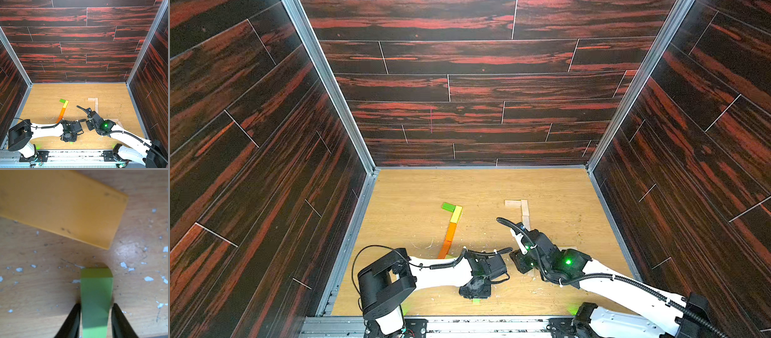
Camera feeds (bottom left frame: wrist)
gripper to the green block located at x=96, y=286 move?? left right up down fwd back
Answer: 0.2cm right, 3.6cm up, 0.8cm back
